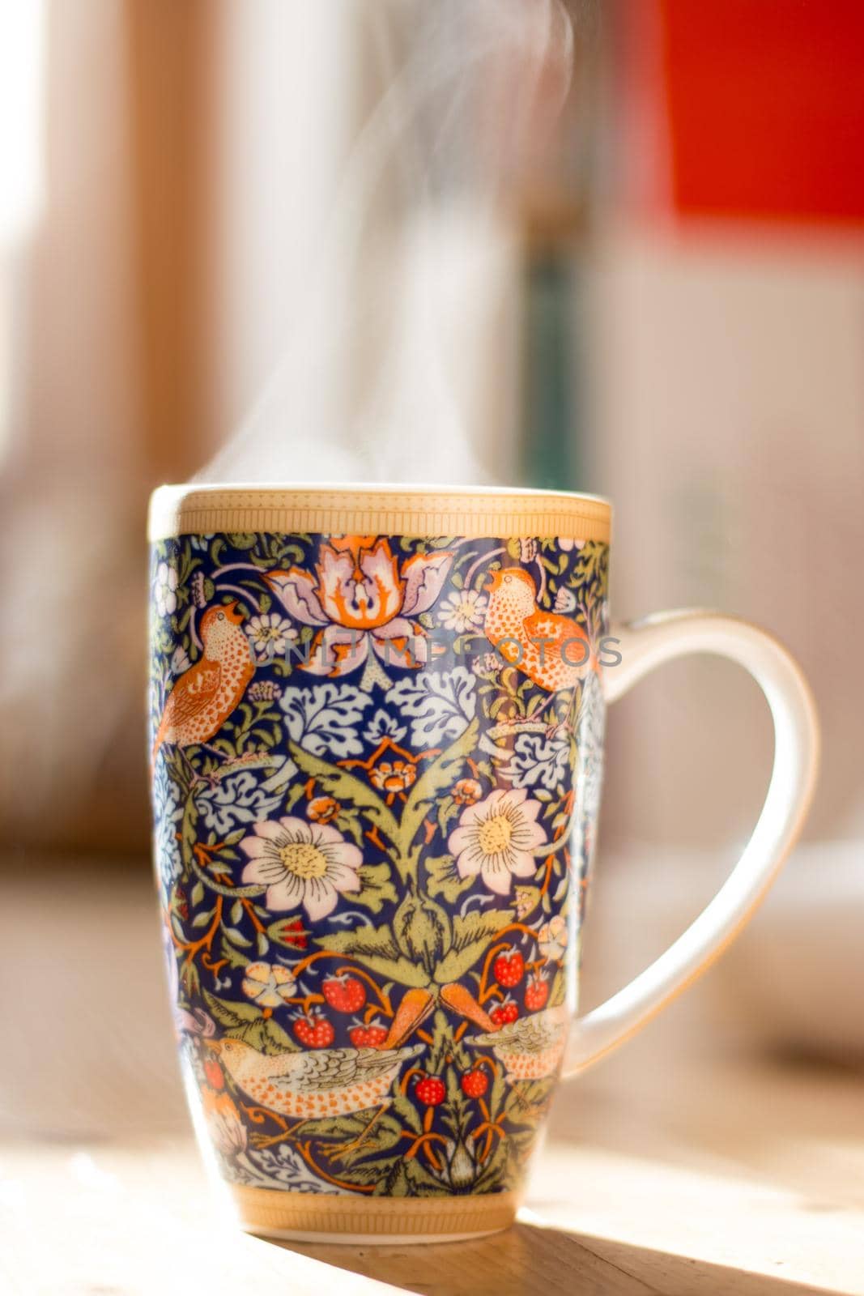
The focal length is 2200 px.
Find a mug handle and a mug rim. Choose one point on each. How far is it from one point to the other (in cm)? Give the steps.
Mug handle: at (764, 836), depth ≈ 39.4 cm
Mug rim: at (377, 509), depth ≈ 36.0 cm
Gap across the image ≈ 8.9 cm
Depth gap = 39.4 − 36.0 = 3.4 cm
Distance = √(gap across the image² + depth gap²) = √(8.9² + 3.4²) = 9.5 cm
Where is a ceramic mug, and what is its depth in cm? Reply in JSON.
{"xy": [404, 833], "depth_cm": 36.2}
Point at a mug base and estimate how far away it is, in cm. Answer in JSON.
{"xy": [371, 1216], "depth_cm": 37.0}
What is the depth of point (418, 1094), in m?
0.369
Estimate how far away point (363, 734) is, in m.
0.361
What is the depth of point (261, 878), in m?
0.364
